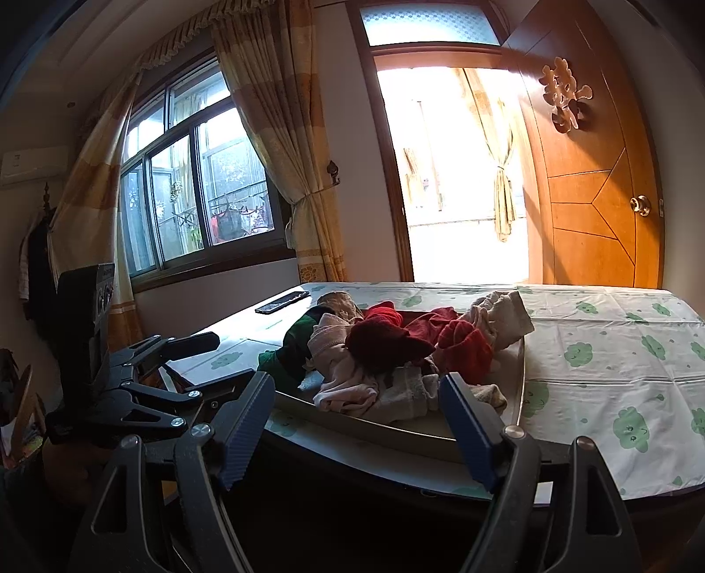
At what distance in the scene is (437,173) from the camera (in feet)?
8.13

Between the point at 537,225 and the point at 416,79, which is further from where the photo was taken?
the point at 416,79

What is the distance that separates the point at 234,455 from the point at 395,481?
150 mm

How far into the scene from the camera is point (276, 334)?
49.7cm

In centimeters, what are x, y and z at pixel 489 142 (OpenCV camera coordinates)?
(135.8, -164.7, 215.9)

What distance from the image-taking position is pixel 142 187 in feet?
4.45

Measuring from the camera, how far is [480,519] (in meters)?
0.13

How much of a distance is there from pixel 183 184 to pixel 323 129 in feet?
3.25

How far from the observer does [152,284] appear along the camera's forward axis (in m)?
1.48

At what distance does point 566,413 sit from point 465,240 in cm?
269.1

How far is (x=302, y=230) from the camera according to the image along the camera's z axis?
115.1cm

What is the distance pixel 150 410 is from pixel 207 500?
9.1 centimetres

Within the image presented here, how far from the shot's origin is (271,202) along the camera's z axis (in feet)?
4.06

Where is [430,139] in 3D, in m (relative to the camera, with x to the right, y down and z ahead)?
(0.763, -1.697, 2.348)

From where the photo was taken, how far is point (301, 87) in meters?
0.93

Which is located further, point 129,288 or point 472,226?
point 472,226
